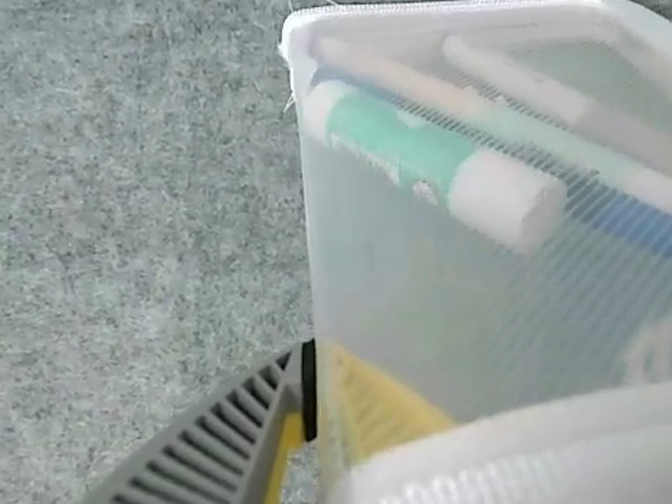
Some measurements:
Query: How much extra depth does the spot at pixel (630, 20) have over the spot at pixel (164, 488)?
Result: About 13.7 cm.
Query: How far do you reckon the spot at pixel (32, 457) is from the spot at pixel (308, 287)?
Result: About 13.0 cm.
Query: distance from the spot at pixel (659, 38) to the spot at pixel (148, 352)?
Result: About 21.3 cm.
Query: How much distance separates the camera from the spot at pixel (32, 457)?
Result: About 26.3 cm.
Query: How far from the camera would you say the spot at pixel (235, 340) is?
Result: About 25.6 cm.
